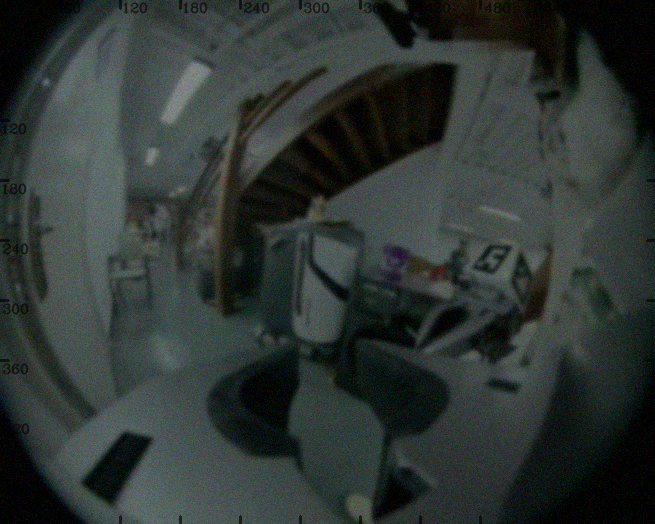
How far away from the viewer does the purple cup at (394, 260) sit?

Approximately 894 mm.

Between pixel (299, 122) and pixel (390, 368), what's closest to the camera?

Pretty sure it's pixel (390, 368).

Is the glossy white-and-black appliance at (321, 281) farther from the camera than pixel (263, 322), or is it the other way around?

pixel (263, 322)

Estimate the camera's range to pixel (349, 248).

Roughly 1064 mm from the viewpoint.

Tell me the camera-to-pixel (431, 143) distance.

It's 1632 mm away.

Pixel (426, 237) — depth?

Approximately 1960 mm.

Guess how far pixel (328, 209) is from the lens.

Pixel (328, 209) sits about 2470 mm away.

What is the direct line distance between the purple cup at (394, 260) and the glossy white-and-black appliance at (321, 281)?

Somewhere around 502 mm.

